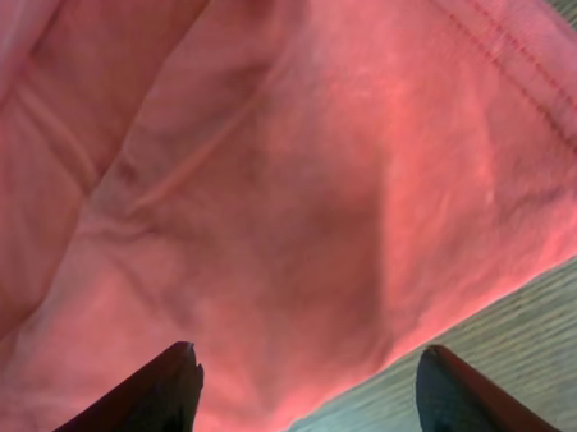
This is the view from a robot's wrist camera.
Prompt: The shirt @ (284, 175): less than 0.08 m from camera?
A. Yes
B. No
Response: B

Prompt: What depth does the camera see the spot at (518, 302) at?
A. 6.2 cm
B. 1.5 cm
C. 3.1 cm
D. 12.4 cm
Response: D

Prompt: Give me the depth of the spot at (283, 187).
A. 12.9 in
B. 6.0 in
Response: B

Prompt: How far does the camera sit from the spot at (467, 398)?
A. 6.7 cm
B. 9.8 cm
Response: A

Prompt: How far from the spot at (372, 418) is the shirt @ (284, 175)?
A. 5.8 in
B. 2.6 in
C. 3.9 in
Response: C

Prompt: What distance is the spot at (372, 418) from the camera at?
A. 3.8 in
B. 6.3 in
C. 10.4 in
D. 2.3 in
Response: B

